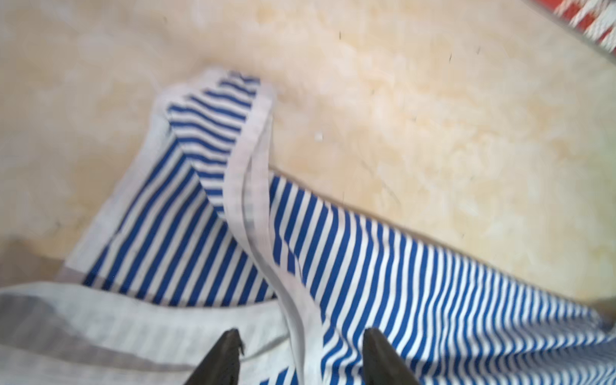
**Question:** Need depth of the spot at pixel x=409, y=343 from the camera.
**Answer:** 190 mm.

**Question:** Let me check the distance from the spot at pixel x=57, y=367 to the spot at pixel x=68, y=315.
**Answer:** 24 mm.

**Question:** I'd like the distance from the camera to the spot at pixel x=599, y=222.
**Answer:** 294 mm.

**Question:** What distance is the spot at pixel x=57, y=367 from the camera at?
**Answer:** 128 mm.

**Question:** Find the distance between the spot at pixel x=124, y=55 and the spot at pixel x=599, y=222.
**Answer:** 483 mm.

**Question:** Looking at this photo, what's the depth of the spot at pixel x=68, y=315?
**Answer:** 134 mm.

